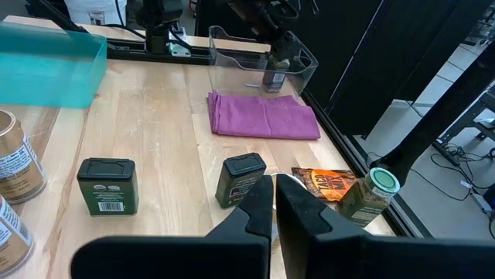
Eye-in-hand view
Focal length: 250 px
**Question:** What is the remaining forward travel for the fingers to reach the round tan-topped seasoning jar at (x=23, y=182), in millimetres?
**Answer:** 170

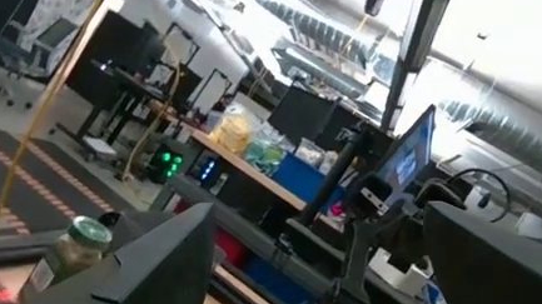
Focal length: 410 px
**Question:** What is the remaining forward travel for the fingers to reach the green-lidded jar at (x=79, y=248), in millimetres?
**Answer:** 259

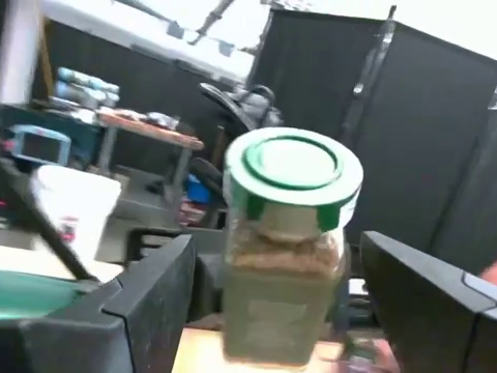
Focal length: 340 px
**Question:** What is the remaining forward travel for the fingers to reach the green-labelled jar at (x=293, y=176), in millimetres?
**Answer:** 14

